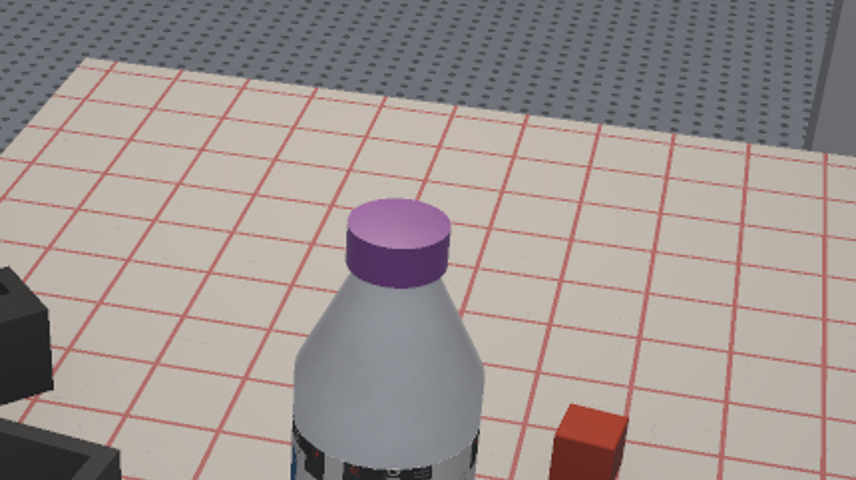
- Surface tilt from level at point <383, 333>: 64 degrees
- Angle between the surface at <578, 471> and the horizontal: 90 degrees
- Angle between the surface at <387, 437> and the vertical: 0 degrees
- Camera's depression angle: 29 degrees
